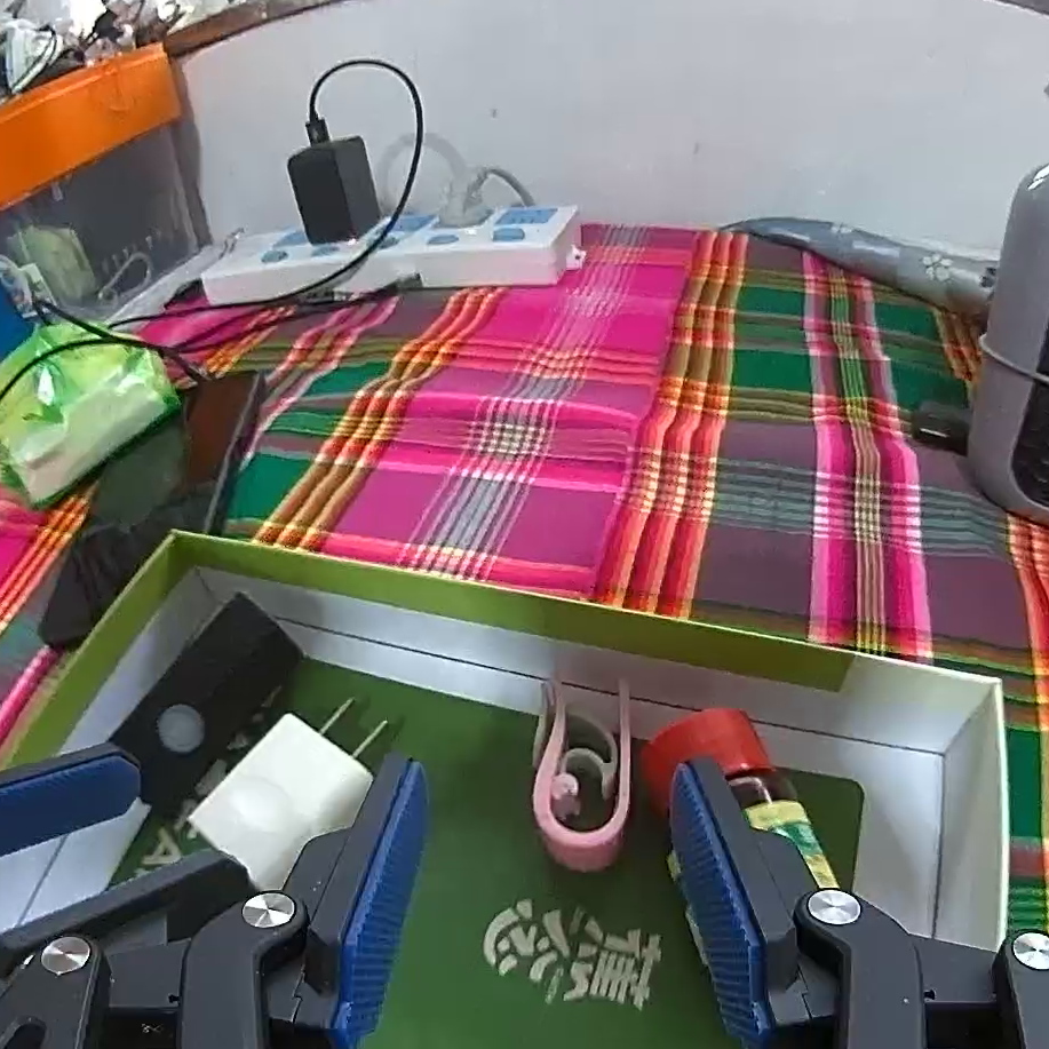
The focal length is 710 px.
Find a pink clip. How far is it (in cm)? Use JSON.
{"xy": [557, 787], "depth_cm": 15.1}
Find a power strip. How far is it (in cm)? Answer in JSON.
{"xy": [525, 245], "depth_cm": 35.0}
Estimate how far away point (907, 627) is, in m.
0.190
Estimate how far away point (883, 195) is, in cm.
35.7
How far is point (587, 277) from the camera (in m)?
0.367
